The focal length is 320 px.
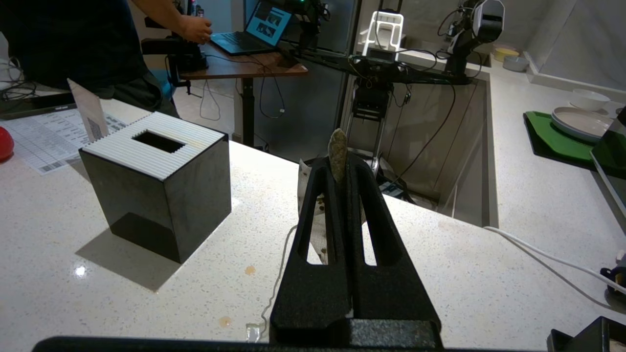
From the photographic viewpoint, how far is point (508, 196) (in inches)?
25.97

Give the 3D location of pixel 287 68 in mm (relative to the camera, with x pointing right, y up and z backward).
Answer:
(-108, 476, -1333)

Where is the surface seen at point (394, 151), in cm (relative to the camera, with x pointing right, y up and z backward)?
(43.4, 15.6, -168.6)

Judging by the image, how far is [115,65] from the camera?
88.1 cm

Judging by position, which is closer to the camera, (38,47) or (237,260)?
(237,260)

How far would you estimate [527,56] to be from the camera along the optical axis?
1.515m

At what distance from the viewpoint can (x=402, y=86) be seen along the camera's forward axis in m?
1.489

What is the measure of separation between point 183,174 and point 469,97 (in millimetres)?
1361

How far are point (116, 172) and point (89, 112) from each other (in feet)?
0.794

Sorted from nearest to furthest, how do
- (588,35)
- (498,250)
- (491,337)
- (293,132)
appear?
(491,337)
(498,250)
(588,35)
(293,132)

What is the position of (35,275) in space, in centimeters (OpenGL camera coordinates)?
(-36.8, -12.5, -41.6)

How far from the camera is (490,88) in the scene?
1219 mm

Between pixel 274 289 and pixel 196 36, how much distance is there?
971 millimetres

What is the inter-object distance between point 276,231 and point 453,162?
131.2 cm

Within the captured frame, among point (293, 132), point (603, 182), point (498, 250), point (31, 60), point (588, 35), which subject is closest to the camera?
point (498, 250)

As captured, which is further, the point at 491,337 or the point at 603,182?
the point at 603,182

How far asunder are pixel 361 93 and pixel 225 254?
101.2 centimetres

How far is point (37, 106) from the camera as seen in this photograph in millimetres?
746

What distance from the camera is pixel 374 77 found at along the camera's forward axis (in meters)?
1.277

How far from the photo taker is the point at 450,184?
5.064 feet

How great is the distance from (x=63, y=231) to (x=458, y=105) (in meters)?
1.469

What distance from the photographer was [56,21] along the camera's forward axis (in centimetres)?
78.5

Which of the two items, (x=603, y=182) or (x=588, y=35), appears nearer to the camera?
(x=603, y=182)
